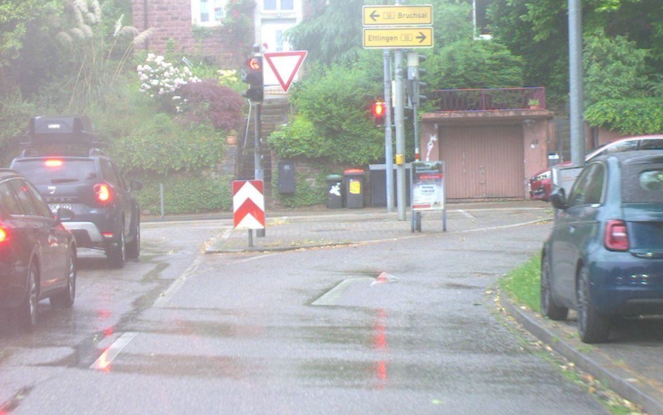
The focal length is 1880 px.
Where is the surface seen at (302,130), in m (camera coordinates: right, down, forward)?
(-0.79, -2.09, 51.58)

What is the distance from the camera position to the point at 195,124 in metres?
52.2

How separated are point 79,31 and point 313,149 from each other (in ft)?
24.9

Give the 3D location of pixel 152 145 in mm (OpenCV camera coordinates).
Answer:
(-4896, -1672, 51380)

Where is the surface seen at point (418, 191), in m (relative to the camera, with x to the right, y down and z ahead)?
(1.73, -0.31, 37.52)

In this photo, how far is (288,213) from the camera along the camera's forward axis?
1169 inches

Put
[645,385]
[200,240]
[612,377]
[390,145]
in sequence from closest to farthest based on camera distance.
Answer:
1. [645,385]
2. [612,377]
3. [200,240]
4. [390,145]

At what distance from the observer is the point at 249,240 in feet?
97.8

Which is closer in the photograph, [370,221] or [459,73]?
[370,221]

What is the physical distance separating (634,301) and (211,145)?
37.7 m

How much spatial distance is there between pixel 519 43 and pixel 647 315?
40365 mm

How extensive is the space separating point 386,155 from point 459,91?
345cm

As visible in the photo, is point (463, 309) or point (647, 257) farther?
point (463, 309)

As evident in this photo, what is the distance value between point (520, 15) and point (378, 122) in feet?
23.8

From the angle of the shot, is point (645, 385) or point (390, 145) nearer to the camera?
point (645, 385)

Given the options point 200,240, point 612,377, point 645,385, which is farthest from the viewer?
point 200,240

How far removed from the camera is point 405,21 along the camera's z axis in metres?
37.5

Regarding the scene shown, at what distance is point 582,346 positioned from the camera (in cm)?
1458

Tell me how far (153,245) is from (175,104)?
970 inches

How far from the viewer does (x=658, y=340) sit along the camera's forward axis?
48.6 feet

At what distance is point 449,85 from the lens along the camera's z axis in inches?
2034

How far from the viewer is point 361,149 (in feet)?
170

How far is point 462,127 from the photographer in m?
51.3
